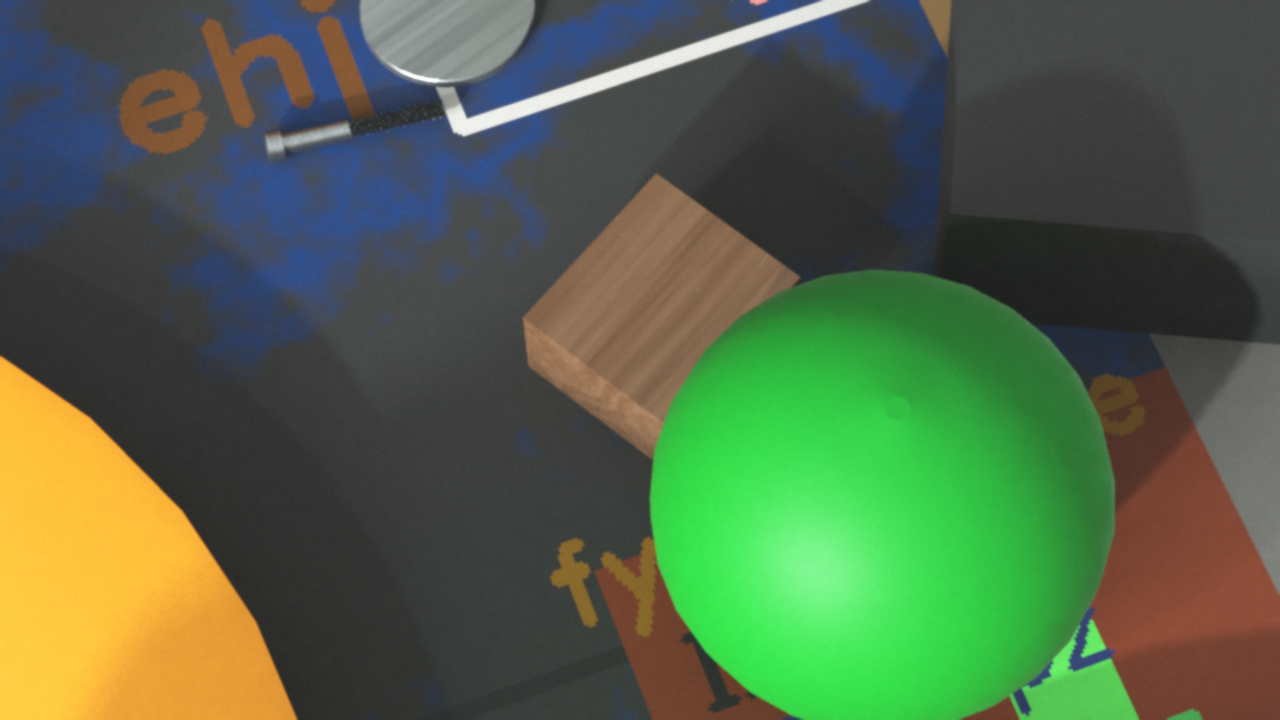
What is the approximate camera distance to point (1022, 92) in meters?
0.37

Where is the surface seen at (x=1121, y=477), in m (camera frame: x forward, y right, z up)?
(0.379, 0.064, -0.016)

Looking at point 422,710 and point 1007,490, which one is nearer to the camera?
point 1007,490

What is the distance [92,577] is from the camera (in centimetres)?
36.0

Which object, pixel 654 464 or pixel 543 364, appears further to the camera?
pixel 543 364

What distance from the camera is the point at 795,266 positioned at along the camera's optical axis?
15.45 inches

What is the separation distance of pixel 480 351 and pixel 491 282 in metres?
0.01

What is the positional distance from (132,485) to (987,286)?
0.12 metres

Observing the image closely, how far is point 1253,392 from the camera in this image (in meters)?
0.38

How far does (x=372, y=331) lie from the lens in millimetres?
389

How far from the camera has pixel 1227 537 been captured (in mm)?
375

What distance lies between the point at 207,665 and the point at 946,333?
0.334 feet

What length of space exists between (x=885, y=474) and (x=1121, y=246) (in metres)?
0.06

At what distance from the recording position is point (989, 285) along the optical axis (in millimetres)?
379

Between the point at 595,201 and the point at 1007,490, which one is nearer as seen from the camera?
the point at 1007,490

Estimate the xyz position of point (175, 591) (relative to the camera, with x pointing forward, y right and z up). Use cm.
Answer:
(35.7, -5.9, -2.9)

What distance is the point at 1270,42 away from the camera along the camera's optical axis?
0.37 m
